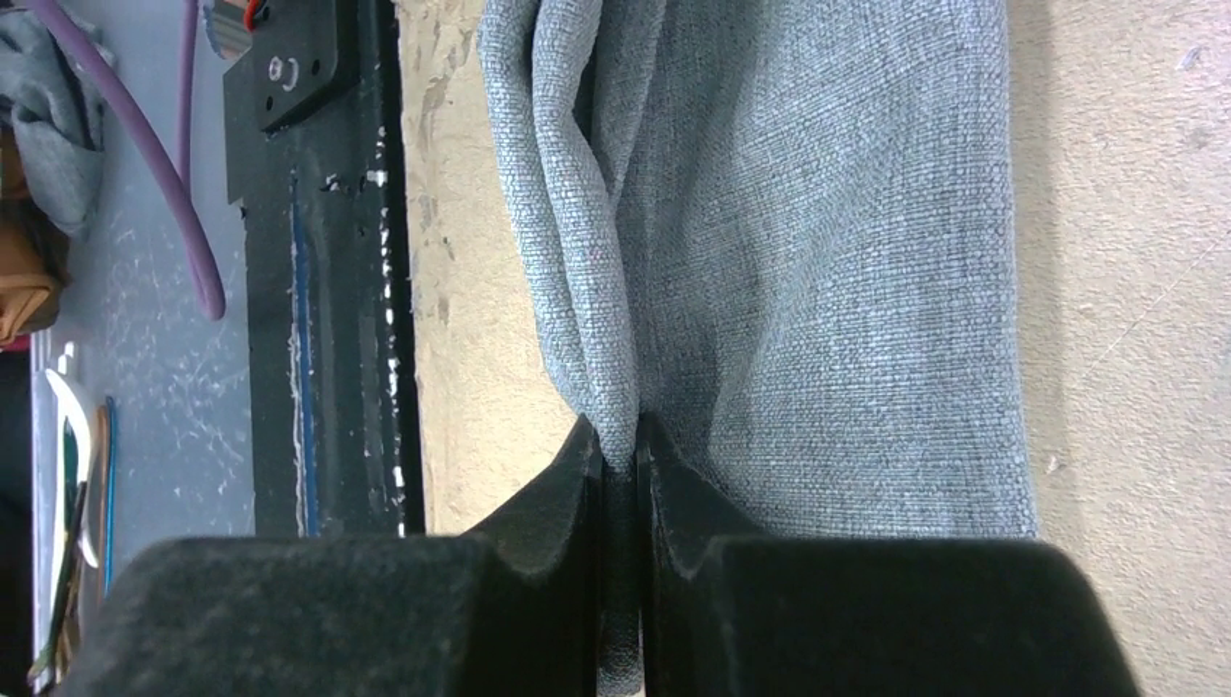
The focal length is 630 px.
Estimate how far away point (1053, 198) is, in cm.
10.7
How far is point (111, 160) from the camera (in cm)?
42.4
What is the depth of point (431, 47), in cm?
21.8
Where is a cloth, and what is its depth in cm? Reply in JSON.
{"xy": [754, 145], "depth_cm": 13.3}
